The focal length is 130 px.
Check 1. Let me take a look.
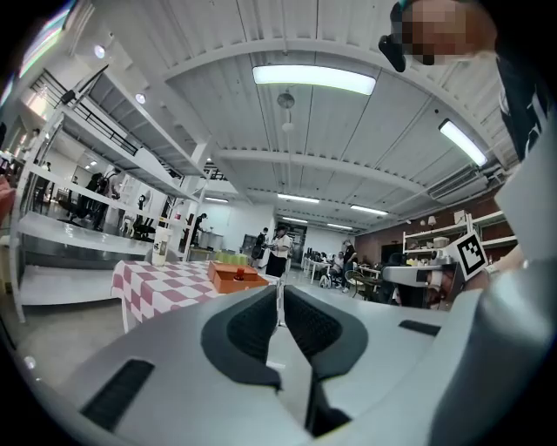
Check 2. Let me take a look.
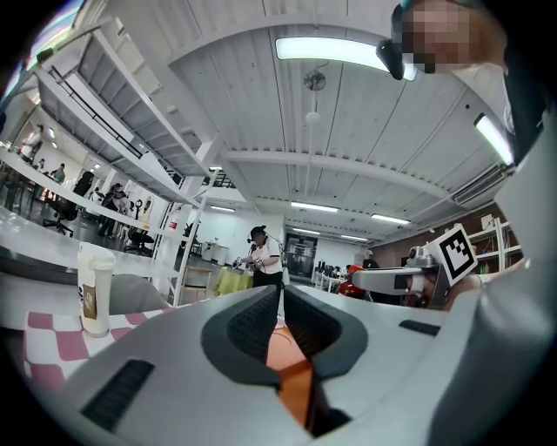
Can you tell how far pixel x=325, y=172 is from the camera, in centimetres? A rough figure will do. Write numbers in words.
Two hundred fifty-five centimetres
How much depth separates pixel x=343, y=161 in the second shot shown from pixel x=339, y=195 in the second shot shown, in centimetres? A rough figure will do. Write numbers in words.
One hundred twenty centimetres
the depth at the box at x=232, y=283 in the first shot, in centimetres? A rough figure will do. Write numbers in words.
Fifty-one centimetres
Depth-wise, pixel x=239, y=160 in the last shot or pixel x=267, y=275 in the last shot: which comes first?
Pixel x=267, y=275 in the last shot
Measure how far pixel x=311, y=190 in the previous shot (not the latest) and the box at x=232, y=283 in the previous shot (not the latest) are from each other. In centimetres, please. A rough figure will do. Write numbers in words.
Three hundred eighty-eight centimetres
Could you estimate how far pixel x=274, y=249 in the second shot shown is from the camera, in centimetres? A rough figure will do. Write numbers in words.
One hundred seventy-nine centimetres
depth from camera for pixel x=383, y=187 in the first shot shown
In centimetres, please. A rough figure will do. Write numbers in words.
Two hundred eighty-two centimetres
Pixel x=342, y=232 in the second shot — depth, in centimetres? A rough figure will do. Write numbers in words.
Four hundred sixty-two centimetres
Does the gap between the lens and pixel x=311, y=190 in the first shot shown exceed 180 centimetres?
Yes
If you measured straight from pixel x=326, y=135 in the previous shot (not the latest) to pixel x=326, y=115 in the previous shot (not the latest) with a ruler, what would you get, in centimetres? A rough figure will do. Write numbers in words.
Thirty-nine centimetres
